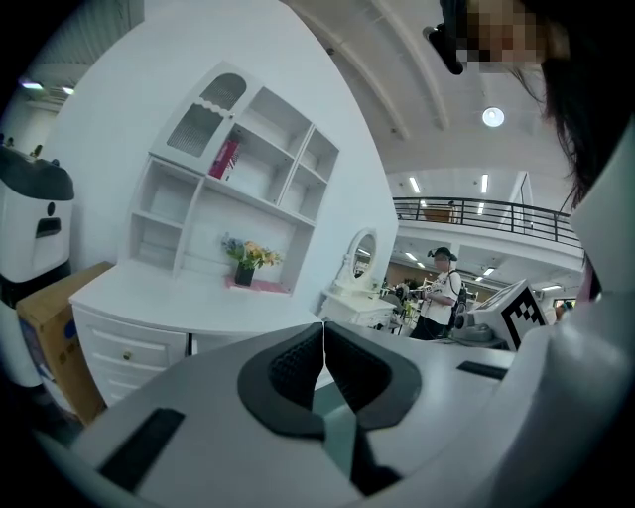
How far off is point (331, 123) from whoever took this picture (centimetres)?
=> 116.8 cm
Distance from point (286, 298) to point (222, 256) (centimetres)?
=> 49.4 cm
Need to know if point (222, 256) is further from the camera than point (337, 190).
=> no
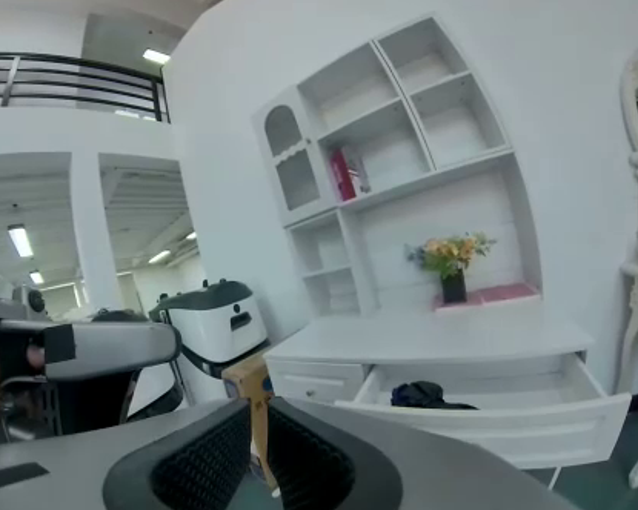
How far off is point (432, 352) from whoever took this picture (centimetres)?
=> 58.7 cm
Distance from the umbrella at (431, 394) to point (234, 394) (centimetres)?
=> 76.5 cm
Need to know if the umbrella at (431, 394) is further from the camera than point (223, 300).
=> no
